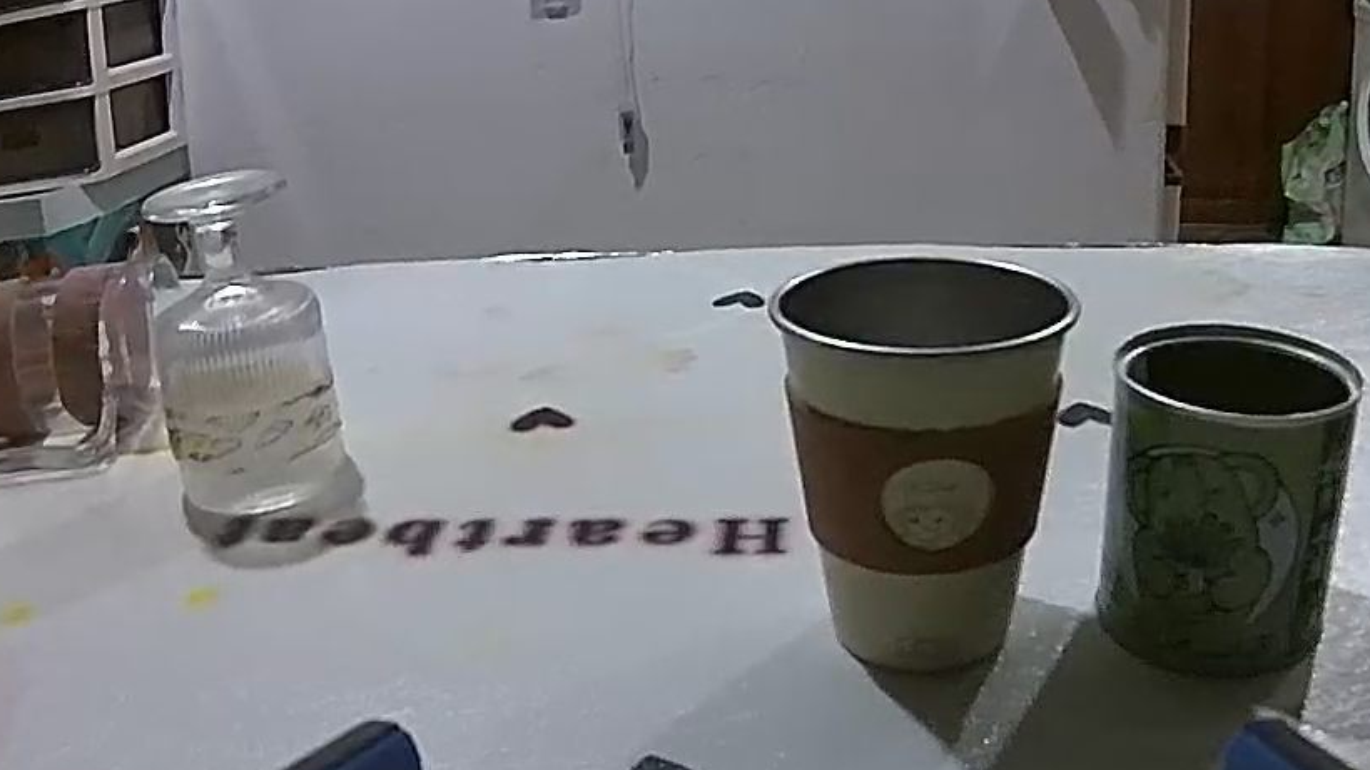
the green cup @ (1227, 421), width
The width of the green cup @ (1227, 421) is 0.066 m.

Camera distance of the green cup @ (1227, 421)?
The distance between the lens and the green cup @ (1227, 421) is 0.311 m.

